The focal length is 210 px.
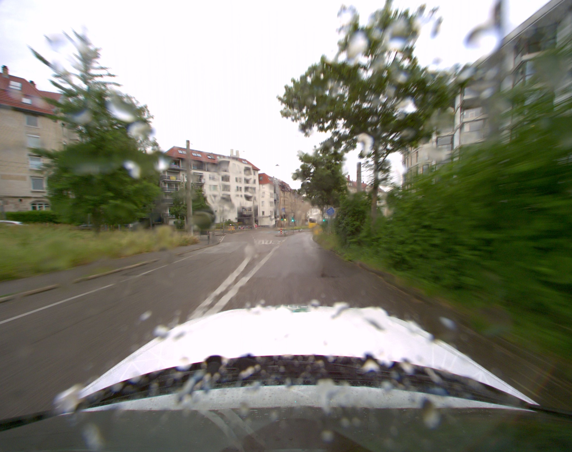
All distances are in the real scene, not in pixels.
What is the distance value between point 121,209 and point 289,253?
10231 mm

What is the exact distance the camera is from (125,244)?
446 inches

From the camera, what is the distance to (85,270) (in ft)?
25.9

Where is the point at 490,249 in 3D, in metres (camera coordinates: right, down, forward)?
(3.12, 0.38, 3.33)

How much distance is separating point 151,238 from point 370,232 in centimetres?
1305

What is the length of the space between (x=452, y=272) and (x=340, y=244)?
9.12m

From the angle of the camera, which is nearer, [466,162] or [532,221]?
[532,221]

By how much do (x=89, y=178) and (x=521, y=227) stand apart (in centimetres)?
1806

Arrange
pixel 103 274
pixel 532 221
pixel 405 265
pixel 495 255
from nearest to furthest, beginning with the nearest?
pixel 532 221 → pixel 495 255 → pixel 405 265 → pixel 103 274

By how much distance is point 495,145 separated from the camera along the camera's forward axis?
128 inches

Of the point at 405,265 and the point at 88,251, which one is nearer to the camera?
the point at 405,265

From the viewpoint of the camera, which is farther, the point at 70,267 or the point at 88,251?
the point at 88,251

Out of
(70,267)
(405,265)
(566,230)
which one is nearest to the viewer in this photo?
(566,230)

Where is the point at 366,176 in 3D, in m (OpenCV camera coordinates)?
(3.23, -2.02, 9.05)

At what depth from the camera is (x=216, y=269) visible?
25.8 feet

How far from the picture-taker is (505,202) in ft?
9.81

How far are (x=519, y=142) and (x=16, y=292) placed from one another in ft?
33.5

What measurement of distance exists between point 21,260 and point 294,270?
8.85m

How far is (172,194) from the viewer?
43.2 m

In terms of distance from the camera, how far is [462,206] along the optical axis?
12.3 feet

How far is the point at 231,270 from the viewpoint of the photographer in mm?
7566

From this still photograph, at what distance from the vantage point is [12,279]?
20.9 ft

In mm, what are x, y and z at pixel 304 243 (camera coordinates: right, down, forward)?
(1272, 1588, 18724)
